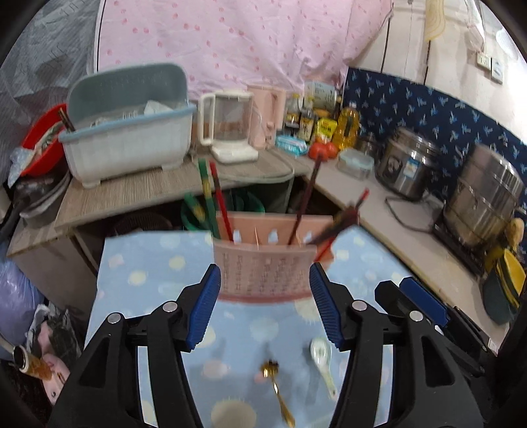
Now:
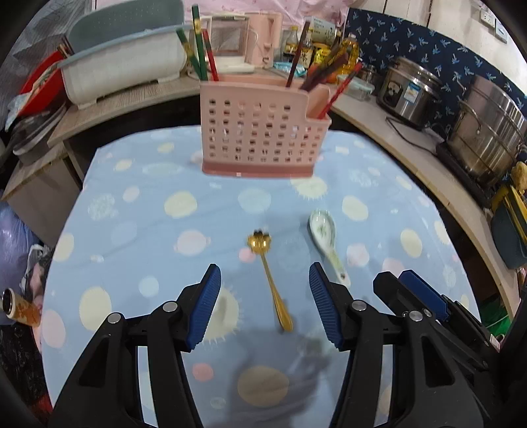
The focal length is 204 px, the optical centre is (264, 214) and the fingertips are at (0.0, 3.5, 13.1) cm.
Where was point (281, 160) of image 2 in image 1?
[287, 291]
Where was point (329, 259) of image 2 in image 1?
[324, 378]
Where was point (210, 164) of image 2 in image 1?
[223, 296]
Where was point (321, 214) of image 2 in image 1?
[320, 340]
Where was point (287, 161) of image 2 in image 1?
[293, 290]
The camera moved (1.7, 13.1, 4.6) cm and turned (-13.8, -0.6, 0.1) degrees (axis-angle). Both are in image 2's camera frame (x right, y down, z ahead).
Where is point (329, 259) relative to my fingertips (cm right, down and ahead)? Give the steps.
Same point in image 1: (324, 378)
Lens distortion: too large to triangulate
Estimated depth ≈ 21.7 cm
Right of the camera ≈ 7.4 cm
Down from the camera ≈ 5.1 cm
From the fingertips = (right, down, depth) - fingertips = (7.4, 5.1, 21.7) - (0.0, 3.5, 13.1) = (7.4, 1.6, 8.6) cm
Would closing now pinch that exact spot? no
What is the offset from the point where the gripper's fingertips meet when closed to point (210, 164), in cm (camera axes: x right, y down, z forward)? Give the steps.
Same point in image 1: (223, 296)
Lens distortion: too large to triangulate
Estimated depth ≈ 29.9 cm
Right of the camera ≈ -8.3 cm
Down from the camera ≈ -7.6 cm
From the fingertips = (right, down, depth) - fingertips = (-8.3, -7.6, 29.9) - (0.0, 3.5, 13.1) = (-8.3, -11.1, 16.8) cm
Would closing now pinch that exact spot? no
